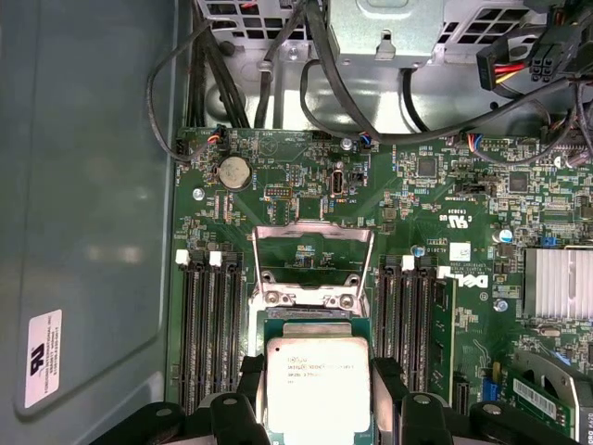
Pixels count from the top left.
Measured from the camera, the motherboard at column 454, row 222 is 232 millimeters away.
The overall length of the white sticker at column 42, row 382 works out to 30 millimeters.
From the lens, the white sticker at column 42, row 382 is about 128 millimeters away.
